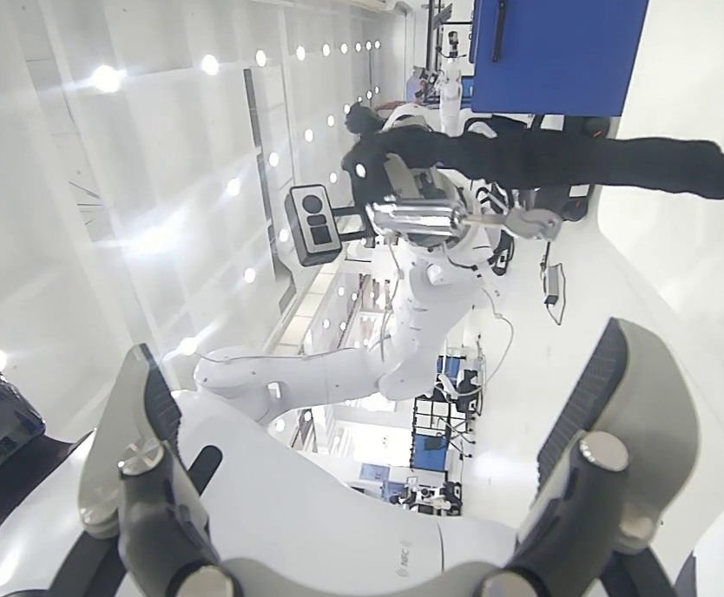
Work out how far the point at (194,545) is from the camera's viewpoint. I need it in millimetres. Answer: 65 millimetres
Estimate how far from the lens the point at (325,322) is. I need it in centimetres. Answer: 618.5 centimetres
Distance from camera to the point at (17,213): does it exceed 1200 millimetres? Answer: Yes
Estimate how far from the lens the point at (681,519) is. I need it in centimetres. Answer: 116.8 centimetres
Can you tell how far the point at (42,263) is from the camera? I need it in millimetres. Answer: 3034 millimetres
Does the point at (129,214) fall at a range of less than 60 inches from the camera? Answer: No
